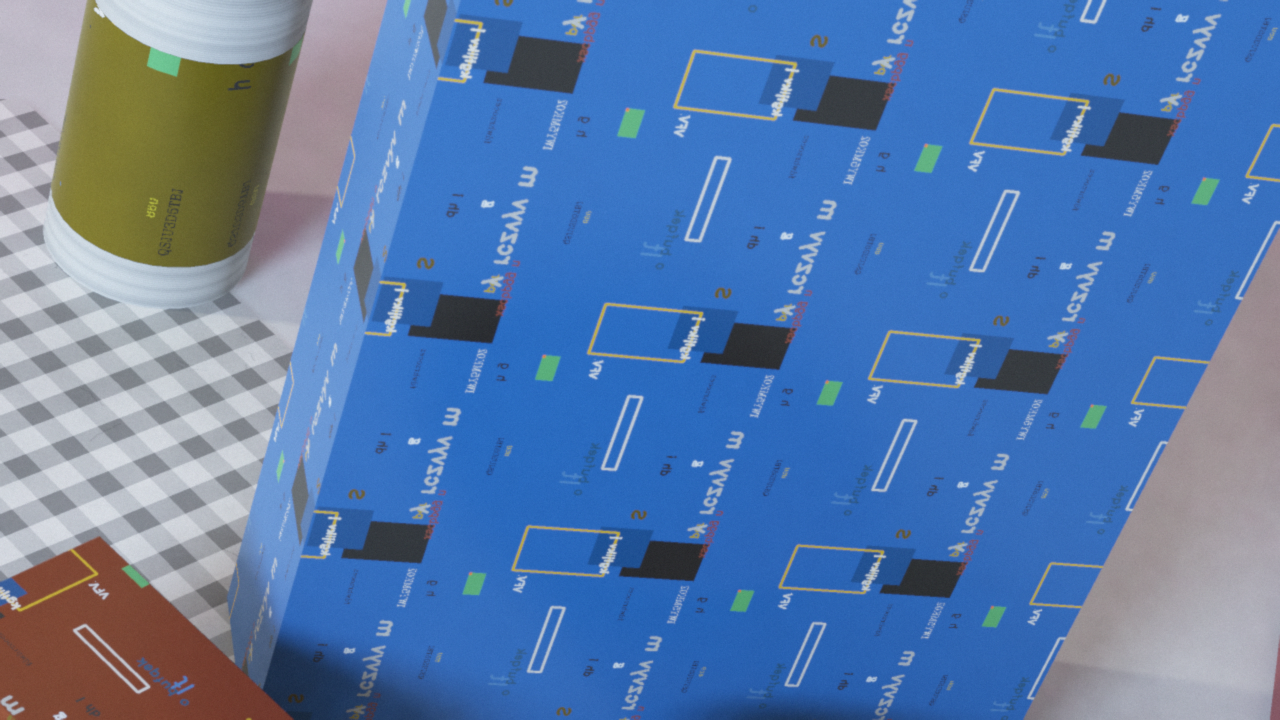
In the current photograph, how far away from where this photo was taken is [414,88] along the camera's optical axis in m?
0.593

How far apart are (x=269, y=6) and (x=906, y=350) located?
21.1 centimetres

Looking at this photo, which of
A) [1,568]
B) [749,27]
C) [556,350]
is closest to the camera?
[749,27]

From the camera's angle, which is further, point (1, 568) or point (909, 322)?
point (1, 568)

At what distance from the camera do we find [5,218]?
32.41 inches

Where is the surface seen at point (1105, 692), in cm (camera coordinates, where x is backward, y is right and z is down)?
(-80.0, 12.8, 9.2)

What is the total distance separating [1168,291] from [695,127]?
4.95 inches

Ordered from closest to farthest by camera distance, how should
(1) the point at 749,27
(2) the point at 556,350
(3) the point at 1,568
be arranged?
(1) the point at 749,27
(2) the point at 556,350
(3) the point at 1,568

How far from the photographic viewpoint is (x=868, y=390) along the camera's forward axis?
655mm

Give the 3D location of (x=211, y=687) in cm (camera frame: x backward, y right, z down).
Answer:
(-63.5, -9.4, 7.2)

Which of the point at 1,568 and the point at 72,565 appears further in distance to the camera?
the point at 1,568

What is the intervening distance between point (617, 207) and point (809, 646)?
0.152 meters

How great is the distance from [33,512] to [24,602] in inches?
3.96

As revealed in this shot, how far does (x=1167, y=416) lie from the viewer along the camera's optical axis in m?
0.680

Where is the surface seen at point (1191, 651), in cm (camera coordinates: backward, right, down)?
(-82.4, 15.6, 8.3)

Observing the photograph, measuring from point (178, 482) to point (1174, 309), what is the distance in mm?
266

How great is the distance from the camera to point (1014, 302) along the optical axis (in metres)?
0.646

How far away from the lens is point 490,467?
2.127 ft

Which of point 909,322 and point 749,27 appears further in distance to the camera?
point 909,322

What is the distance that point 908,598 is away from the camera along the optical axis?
70.4 centimetres

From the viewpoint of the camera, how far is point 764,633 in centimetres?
70.3

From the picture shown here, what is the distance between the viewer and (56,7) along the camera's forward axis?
35.85 inches

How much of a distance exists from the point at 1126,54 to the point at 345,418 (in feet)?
0.603
